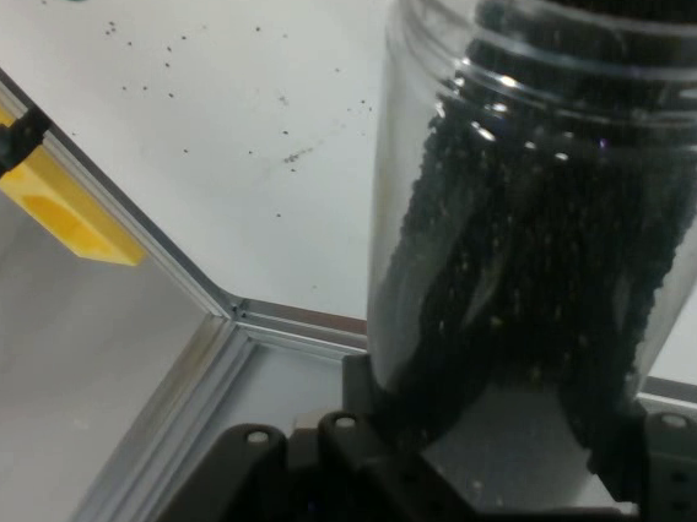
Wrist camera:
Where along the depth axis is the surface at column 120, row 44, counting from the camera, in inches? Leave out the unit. 20.0
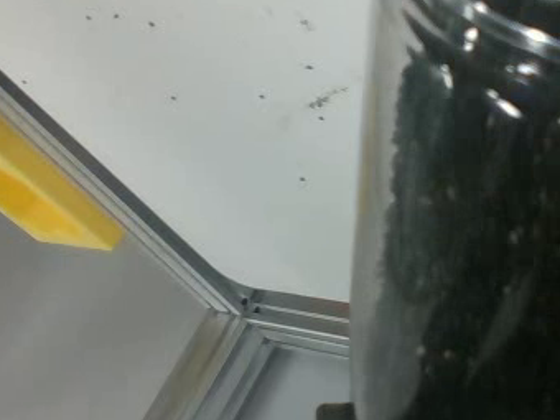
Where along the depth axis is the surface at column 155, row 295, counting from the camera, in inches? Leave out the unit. 46.2
